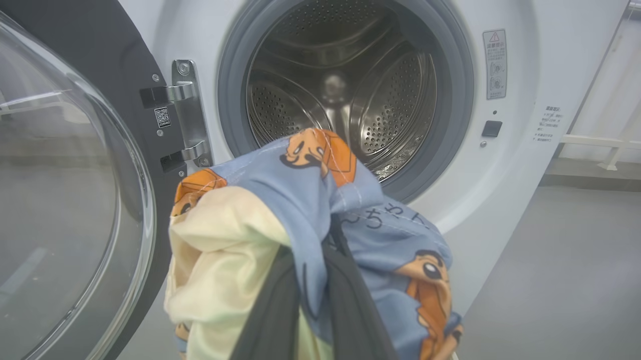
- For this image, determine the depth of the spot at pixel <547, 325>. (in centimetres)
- 57.8 centimetres
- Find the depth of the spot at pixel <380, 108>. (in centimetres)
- 65.0 centimetres
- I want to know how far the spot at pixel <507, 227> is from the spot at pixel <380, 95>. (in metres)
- 0.418 metres
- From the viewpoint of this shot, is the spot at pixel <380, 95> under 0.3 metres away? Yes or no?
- no
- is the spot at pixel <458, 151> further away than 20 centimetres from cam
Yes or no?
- yes
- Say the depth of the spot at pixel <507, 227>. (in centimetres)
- 39.4 centimetres
